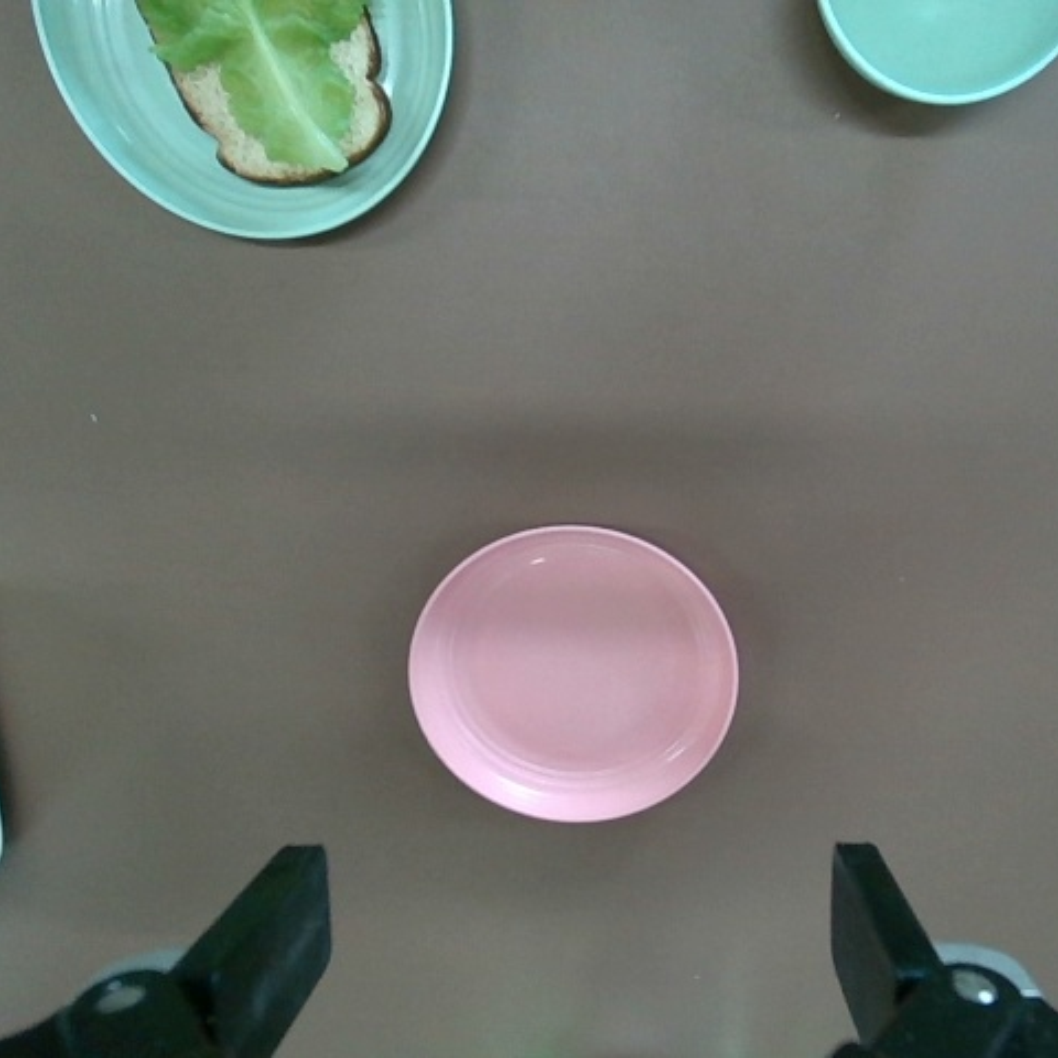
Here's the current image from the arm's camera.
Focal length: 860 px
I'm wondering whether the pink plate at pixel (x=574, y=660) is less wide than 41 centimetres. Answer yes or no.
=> Yes
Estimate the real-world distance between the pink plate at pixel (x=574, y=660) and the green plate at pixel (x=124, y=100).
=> Around 38.5 centimetres
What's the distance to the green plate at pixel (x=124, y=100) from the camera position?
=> Around 42.6 centimetres
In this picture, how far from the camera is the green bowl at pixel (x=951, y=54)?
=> Around 41.9 centimetres
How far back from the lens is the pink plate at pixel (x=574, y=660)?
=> Around 53.6 centimetres
